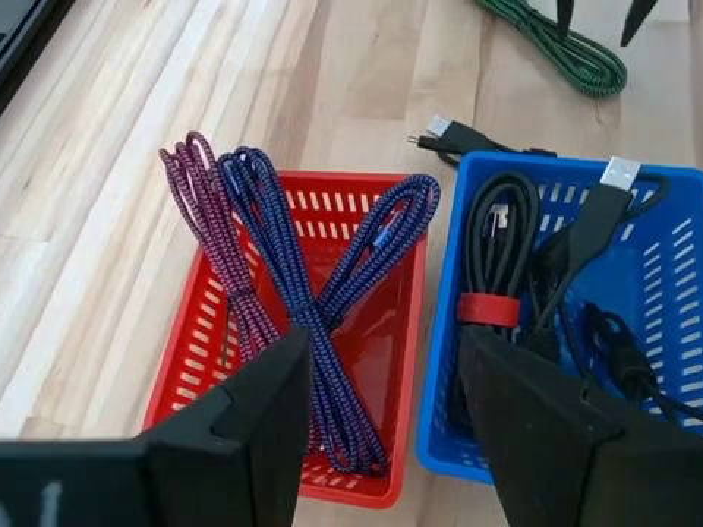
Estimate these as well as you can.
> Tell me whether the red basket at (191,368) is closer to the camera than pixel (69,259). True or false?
true
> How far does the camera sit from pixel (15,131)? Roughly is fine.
39 cm
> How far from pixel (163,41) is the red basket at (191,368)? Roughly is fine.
31 cm
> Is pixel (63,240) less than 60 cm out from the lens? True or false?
true
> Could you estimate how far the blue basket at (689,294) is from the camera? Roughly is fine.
21 cm
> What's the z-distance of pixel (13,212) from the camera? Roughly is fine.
35 cm
